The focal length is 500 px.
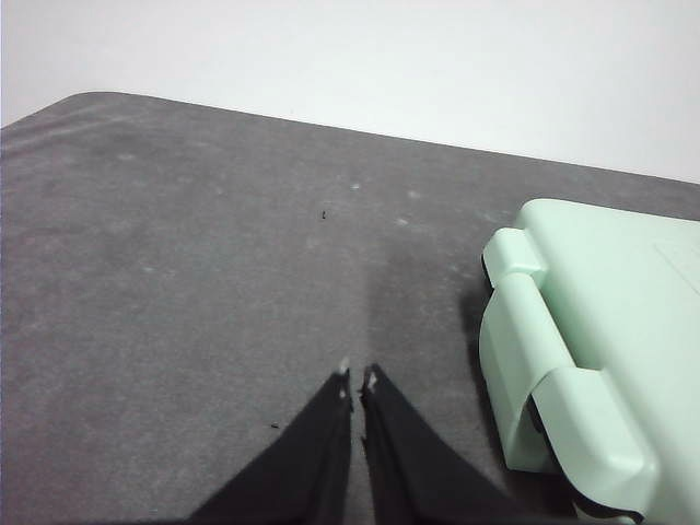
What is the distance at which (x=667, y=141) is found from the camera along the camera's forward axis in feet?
2.328

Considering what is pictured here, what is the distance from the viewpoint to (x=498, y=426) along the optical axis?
27.1cm

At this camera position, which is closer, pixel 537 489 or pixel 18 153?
pixel 537 489

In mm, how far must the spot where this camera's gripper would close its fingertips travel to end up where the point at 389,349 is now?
204

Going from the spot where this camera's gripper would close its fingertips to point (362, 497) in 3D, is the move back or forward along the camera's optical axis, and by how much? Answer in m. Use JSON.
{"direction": "forward", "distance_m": 0.111}

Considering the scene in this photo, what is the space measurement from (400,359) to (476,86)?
0.483m

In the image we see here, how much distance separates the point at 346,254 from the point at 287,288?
0.073 m

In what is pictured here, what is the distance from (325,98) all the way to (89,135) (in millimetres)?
298

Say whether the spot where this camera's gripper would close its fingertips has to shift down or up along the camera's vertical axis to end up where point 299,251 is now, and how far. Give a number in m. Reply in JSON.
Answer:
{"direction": "up", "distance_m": 0.040}

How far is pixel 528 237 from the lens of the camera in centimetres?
30.5

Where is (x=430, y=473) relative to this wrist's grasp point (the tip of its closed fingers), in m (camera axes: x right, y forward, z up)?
(0.010, -0.048, -0.002)

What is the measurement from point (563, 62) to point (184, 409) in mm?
631

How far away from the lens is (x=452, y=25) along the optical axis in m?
0.632

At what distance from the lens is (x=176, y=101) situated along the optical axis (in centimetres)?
69.1

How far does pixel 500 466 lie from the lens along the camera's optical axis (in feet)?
0.853

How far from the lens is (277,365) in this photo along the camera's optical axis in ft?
0.972

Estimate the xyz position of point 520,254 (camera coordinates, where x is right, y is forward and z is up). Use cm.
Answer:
(9.4, 28.8, 0.5)

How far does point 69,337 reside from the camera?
0.947 feet

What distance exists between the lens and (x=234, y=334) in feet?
1.027

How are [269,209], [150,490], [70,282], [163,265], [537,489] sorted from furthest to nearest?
[269,209] → [163,265] → [70,282] → [537,489] → [150,490]

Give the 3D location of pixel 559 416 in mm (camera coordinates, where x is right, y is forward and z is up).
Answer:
(79, 196, -60)

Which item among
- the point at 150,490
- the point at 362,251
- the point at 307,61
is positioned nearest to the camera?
the point at 150,490

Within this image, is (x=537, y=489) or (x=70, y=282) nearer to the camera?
(x=537, y=489)

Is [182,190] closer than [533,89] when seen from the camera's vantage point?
Yes

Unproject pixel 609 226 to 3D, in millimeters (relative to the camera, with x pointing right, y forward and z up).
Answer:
(161, 320, 23)

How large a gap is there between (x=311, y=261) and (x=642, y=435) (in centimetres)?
26.7
